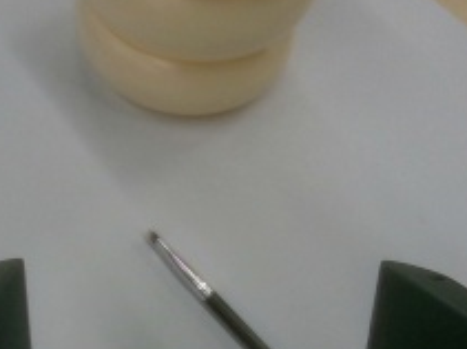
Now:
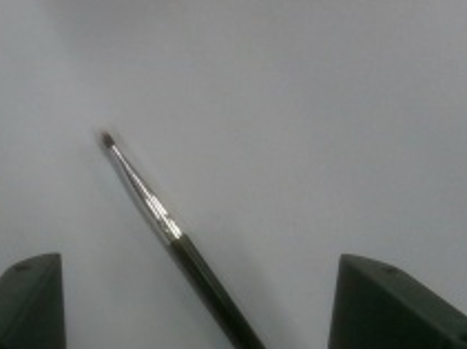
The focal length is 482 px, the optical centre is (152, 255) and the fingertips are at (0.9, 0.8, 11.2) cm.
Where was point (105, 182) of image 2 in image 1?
[149, 267]
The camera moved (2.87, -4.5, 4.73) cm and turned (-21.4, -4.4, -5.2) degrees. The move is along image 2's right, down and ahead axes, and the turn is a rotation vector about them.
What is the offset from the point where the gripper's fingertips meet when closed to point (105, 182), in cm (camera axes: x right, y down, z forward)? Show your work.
Match in image 1: (149, 267)
Lens distortion: small
With the camera's turn undone = (149, 267) rotated by (21.4, 4.4, 5.2) degrees = (195, 81)
Shift in y = 81 - 182 = -101 px
Pixels from centre = 81 - 255 = -174 px
Depth = (focal length * move down - pixels from centre * move ahead) / shift = (482 * (-4.5) - (-174) * 4.73) / (-101) = (-2169 - (-823.02)) / (-101) = -1345.98 / (-101) = 13.3 cm
Right of the camera = (x - centre x) * depth / focal length = (105 - 152) * 13.3 / 482 = -1.3 cm
Down from the camera = (y - centre y) * depth / focal length = (182 - 255) * 13.3 / 482 = -2.0 cm
Offset = (right, down, depth) - fingertips = (-1.3, -2.0, 13.3) - (0.9, 0.8, 11.2) = (-2.2, -2.8, 2.1) cm
Between the fingers? no
